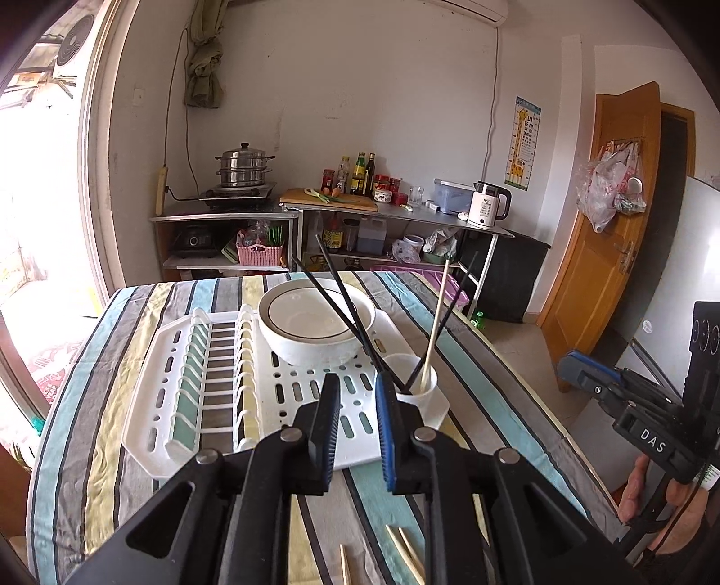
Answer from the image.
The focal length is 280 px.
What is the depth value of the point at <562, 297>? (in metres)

1.647 m

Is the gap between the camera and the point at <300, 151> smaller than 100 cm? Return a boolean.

false

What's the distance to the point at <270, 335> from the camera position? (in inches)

12.5 in

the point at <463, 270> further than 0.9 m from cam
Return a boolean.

true

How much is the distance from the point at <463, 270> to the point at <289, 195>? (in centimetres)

115.3 cm

